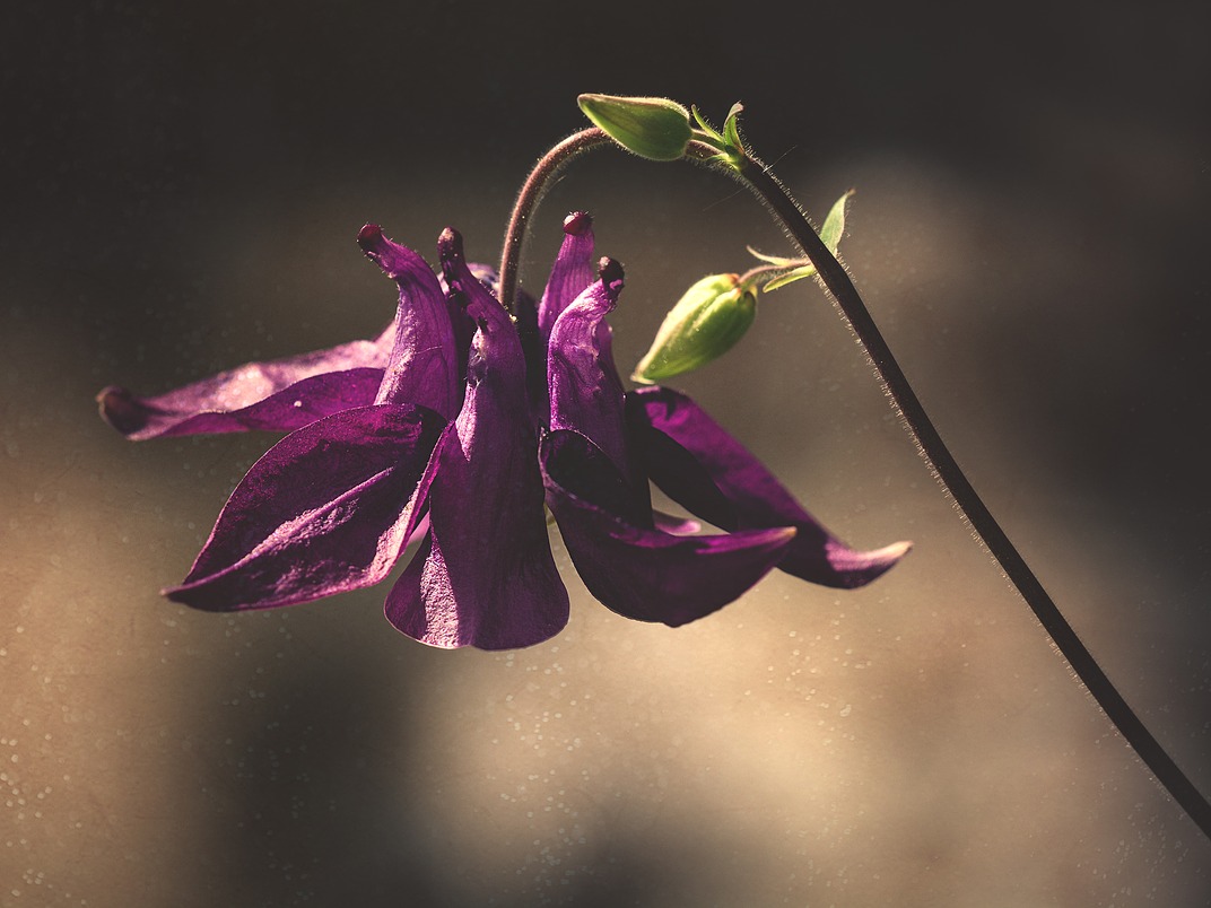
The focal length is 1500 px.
[request] the depth at the spot at pixel (430, 393) (metres)? Answer in JSON.
[reply] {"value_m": 0.094}
[request] Can you measure the drooping petal located at (484, 505) to the green flower bud located at (699, 329) (metres)? Answer in JSON.
[reply] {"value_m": 0.022}
[request] So how far away from us is the drooping petal located at (484, 505) in this picture (metres)? Answer in JSON.
[reply] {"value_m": 0.088}
[request] For this image, determine the depth of the purple columbine flower. Measure in metres. Answer in JSON.
[reply] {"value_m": 0.089}
[request] Can you tell how far the green flower bud located at (699, 329) is from the camera (metres)? Answer in JSON.
[reply] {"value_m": 0.100}
[request] how far away is the spot at pixel (349, 550) from the camera in this shot
Measure in metres. Answer in JSON.
[reply] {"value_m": 0.088}
[request] Quick one: depth of the spot at pixel (450, 583) (metres)? Answer in JSON.
[reply] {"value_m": 0.087}
[request] How far does the spot at pixel (522, 403) lie from the point of view of this shot (metres)? Answer in JSON.
[reply] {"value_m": 0.092}
